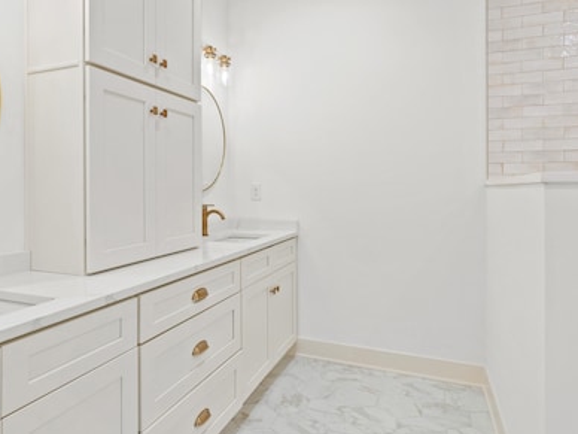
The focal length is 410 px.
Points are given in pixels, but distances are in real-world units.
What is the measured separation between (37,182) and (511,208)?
186cm

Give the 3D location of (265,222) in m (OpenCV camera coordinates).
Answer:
(-0.18, 0.03, 2.96)

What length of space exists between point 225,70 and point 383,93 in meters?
1.13

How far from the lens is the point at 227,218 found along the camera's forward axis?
300 cm

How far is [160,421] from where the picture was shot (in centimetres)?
143

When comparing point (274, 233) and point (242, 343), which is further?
point (274, 233)

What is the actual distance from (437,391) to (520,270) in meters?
1.29

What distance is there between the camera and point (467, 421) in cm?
223

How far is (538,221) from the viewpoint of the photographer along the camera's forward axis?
125 centimetres

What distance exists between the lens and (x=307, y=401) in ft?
7.69

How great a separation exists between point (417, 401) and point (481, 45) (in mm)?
2100

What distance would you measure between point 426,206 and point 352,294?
2.47 feet

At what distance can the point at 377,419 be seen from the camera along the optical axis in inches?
87.0

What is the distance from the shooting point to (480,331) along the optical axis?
261cm

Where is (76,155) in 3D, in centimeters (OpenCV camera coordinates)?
(-76, -22, 140)

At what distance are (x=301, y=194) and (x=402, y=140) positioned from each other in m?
0.76

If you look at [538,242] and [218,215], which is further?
[218,215]

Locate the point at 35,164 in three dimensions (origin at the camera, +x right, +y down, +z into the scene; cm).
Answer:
(-97, -20, 149)

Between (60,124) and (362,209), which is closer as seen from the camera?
(60,124)

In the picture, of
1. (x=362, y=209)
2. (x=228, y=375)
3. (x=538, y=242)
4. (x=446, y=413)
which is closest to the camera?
(x=538, y=242)

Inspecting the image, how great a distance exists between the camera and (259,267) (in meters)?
2.25

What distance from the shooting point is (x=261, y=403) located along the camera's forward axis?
2.31 meters

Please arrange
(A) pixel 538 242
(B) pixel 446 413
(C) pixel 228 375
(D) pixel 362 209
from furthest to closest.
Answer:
(D) pixel 362 209
(B) pixel 446 413
(C) pixel 228 375
(A) pixel 538 242
